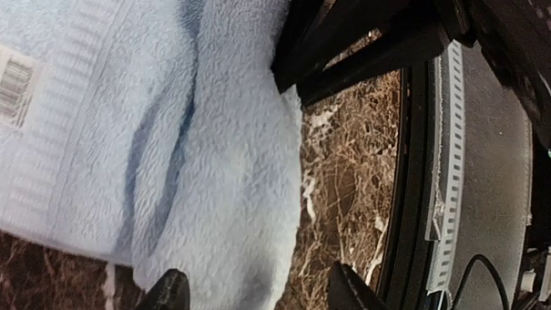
the sewn label at pixel [3, 76] vertical alignment error from the gripper's centerline, hand camera:
Up 0.061m.
jaw tip to the blue towel at pixel [135, 132] distance:
0.076m.
the sewn label at pixel [3, 76] L-R distance from jaws:
Left 0.108m.
end effector to the sewn label at pixel [3, 76] axial:
0.037m.
